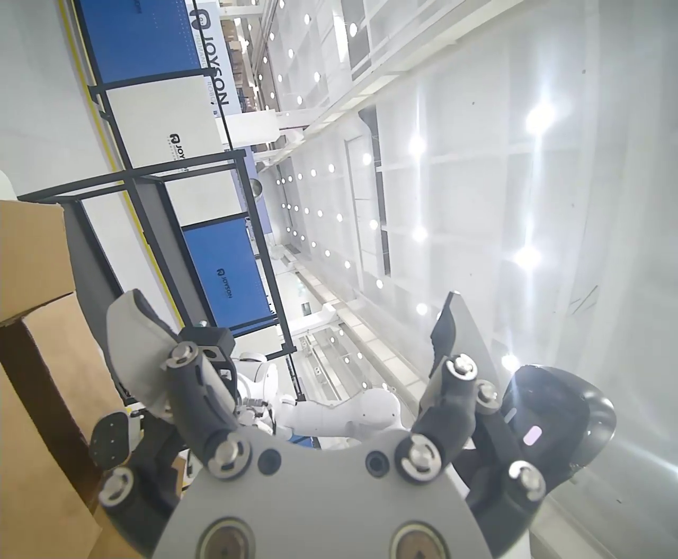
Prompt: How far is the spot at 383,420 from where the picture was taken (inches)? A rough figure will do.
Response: 25 inches

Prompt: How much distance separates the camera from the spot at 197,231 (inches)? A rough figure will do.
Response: 109 inches

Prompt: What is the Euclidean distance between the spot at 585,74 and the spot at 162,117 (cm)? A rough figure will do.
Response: 458 centimetres

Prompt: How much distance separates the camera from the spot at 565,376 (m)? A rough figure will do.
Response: 0.44 metres

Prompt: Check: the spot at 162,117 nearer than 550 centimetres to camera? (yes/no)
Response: yes

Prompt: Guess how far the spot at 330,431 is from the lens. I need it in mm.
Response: 679 millimetres

